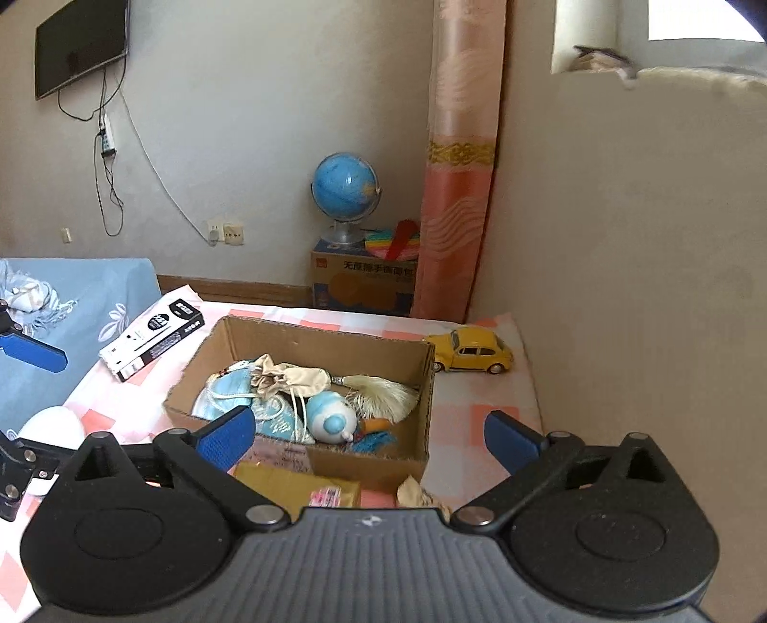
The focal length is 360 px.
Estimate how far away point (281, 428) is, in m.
0.303
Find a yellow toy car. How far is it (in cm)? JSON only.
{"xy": [467, 347], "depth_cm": 39.7}
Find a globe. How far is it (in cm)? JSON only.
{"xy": [344, 184], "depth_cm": 96.1}
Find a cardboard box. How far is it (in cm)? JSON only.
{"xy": [233, 340], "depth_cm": 38.5}
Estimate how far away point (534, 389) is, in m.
0.390
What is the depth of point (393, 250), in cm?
104.9
